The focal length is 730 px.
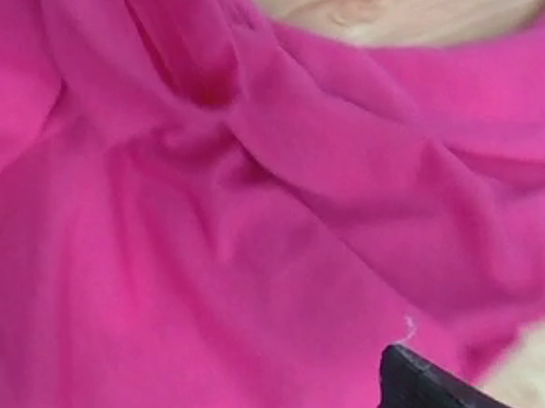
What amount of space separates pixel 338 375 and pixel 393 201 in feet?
0.236

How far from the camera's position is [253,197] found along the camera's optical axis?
0.277m

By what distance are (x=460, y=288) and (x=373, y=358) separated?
0.163 ft

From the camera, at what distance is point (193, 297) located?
0.274 meters

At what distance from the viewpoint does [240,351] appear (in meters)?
0.268

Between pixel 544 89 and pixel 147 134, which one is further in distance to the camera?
pixel 544 89

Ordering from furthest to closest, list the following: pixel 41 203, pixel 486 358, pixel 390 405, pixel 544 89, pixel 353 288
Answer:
1. pixel 544 89
2. pixel 486 358
3. pixel 353 288
4. pixel 41 203
5. pixel 390 405

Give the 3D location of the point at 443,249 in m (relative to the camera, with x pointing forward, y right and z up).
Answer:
(0.300, 0.068, -0.019)

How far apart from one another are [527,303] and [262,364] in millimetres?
116

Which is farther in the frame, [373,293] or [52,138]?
[373,293]

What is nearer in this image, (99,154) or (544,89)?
(99,154)

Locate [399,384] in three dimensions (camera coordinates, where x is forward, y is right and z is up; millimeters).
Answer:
(134, 23, -33)

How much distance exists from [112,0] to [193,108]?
4.7 cm

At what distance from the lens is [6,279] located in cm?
25.3

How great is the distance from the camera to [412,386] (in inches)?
5.03

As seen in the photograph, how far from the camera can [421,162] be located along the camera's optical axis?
295 mm

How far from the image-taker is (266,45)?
0.280 meters

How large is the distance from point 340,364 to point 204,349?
5.1 cm

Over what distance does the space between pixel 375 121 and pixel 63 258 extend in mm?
130

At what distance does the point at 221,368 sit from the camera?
0.267 m

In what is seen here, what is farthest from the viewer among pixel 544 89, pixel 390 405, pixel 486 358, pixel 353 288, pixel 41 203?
pixel 544 89

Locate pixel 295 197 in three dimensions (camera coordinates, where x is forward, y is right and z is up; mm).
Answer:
(285, 8, 2)

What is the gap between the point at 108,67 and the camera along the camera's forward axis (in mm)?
252
